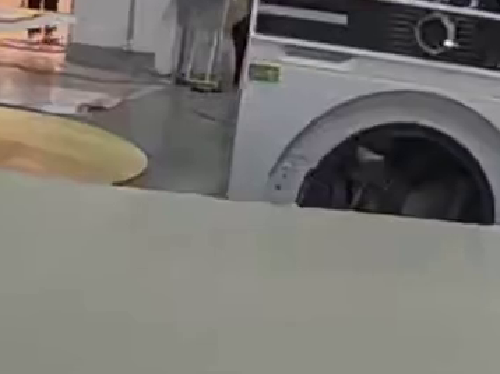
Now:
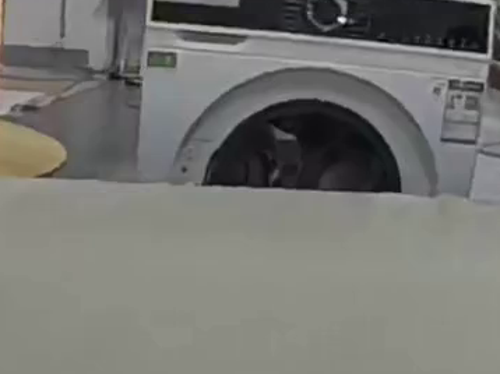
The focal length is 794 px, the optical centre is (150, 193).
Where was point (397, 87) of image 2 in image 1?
[499, 116]
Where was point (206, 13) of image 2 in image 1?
[312, 29]
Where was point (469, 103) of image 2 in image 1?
out of view
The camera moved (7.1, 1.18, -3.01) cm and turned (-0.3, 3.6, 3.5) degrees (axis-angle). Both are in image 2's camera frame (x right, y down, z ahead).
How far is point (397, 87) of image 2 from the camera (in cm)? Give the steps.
In image 1: (499, 116)
Lens distortion: too large to triangulate
Depth by eye: about 127.2 cm
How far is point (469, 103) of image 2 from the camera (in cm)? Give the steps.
In image 1: out of view, so can't triangulate
Depth by eye: about 126.8 cm
